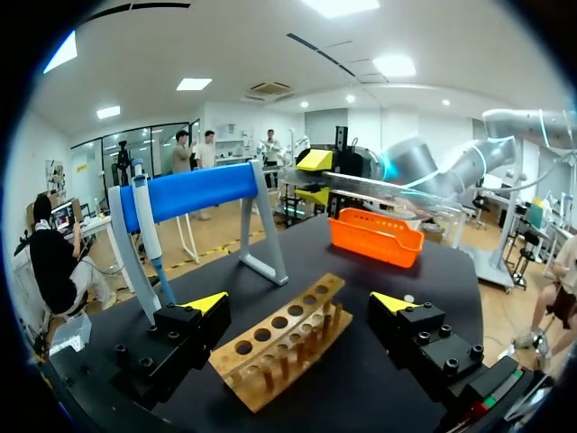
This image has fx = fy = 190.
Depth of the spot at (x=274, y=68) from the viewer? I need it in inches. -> Along the camera's viewing axis, the spot at (x=274, y=68) is 95.3 in out.
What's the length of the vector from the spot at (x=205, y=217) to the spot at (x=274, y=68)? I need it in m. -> Straight-line distance, the spot at (x=205, y=217) to the spot at (x=274, y=68): 2.894 m.
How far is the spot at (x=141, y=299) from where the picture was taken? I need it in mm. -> From the lens, the spot at (x=141, y=299) is about 203 mm away.
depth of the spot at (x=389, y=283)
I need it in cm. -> The distance between the lens and the spot at (x=389, y=283) is 41.7 cm.
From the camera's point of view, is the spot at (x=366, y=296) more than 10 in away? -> Yes.
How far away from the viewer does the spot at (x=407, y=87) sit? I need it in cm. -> The distance from the camera to the spot at (x=407, y=87) is 245.0 cm.
